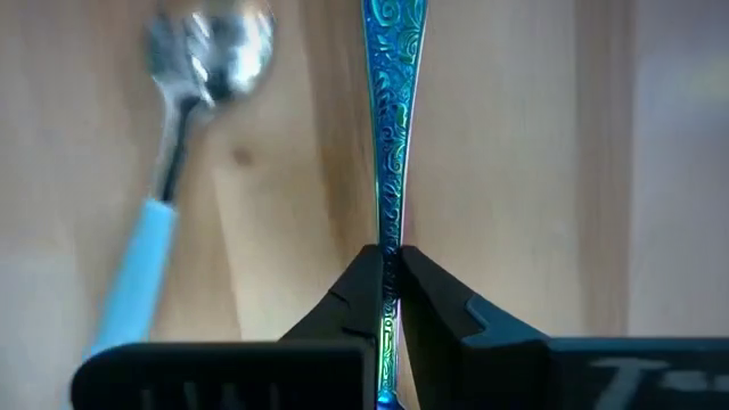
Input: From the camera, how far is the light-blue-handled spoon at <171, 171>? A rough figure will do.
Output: 0.11 meters
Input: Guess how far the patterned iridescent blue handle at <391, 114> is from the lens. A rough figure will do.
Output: 0.10 meters
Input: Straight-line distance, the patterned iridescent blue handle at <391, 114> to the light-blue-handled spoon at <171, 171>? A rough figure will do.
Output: 0.06 meters
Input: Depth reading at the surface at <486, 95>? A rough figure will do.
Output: 0.11 meters
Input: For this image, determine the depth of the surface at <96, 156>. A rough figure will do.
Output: 0.11 meters
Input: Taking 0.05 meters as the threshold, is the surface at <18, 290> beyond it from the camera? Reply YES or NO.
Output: YES
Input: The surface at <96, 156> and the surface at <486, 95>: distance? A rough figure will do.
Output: 0.12 meters
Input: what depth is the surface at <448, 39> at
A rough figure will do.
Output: 0.11 meters
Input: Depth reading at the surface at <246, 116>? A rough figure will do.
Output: 0.11 meters
